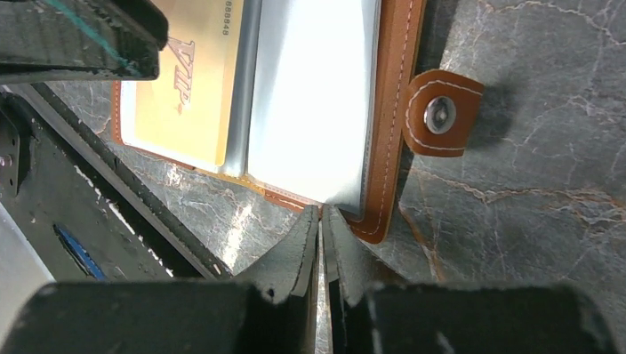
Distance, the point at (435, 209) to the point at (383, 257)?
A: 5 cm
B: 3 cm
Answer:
B
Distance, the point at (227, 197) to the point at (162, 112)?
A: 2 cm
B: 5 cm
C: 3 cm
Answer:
B
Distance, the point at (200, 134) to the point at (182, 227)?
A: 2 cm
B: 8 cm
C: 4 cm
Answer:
B
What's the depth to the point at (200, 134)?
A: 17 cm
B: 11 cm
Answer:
A
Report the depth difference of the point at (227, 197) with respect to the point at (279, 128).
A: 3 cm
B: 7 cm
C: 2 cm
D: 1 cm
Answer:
A
